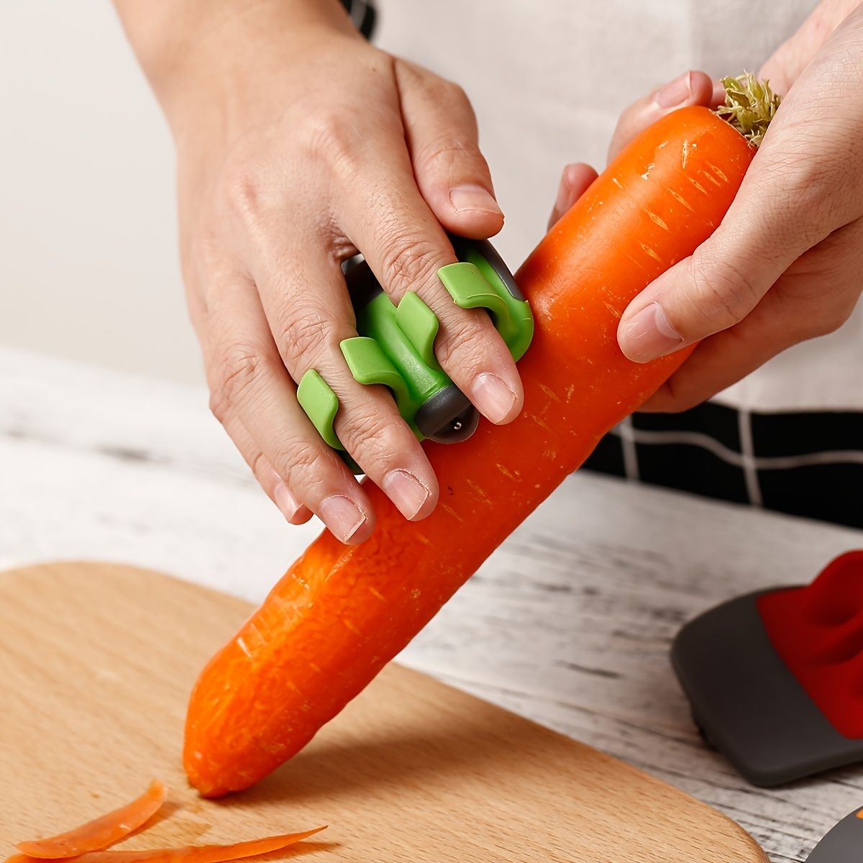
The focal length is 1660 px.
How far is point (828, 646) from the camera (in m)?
0.498
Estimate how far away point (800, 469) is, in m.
0.633
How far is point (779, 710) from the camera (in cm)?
49.1
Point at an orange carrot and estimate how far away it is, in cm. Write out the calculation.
Location: (479, 469)
Endpoints: (210, 795), (738, 133)
Apparent size = sqrt((738 - 210)^2 + (795 - 133)^2) = 847 px
Real size ≈ 24.0 cm
Depth = focal length * real size / apparent size = 1660 * 24.0 / 847 = 47.0 cm
